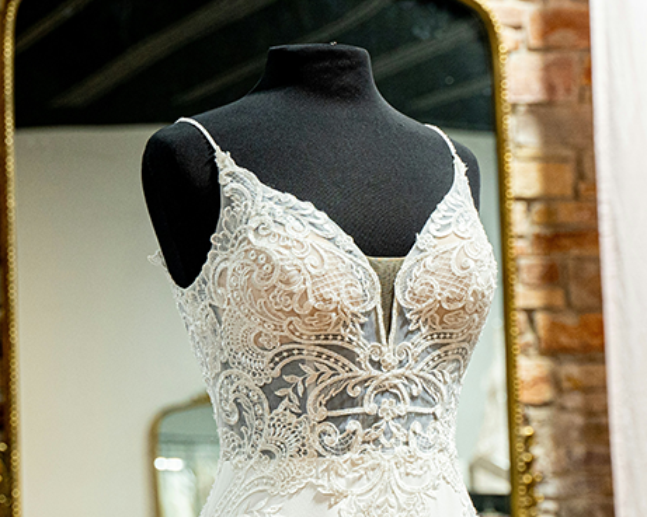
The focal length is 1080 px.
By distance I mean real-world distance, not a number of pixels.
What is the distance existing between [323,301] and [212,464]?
3.24 feet

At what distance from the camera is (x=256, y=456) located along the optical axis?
1.28 meters

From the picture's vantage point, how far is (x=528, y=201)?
253cm

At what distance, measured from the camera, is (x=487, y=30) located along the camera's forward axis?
245cm

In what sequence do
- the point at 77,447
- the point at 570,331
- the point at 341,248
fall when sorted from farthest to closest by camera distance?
the point at 570,331 → the point at 77,447 → the point at 341,248

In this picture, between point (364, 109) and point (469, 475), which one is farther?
point (469, 475)

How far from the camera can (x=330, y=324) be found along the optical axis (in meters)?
1.26

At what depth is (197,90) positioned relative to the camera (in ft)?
7.25

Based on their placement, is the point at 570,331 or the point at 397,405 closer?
the point at 397,405

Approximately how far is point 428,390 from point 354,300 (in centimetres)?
15

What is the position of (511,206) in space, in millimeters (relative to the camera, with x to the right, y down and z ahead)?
(415, -115, 2427)

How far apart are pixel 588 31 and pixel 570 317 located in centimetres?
67

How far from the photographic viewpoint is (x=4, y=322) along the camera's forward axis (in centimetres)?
207

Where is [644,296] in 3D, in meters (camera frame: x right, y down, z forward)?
(0.68, 0.08, 2.33)

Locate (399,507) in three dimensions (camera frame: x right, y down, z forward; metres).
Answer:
(0.09, 0.29, 1.25)

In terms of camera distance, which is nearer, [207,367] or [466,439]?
[207,367]

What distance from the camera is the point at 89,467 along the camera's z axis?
2105 millimetres

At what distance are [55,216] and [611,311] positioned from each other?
1.18 metres

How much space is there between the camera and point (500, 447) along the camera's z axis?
7.81 feet

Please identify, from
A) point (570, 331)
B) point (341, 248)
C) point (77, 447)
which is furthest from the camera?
point (570, 331)

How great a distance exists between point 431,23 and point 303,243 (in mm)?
1282

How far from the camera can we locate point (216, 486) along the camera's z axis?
132 centimetres

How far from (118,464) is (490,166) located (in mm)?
1035
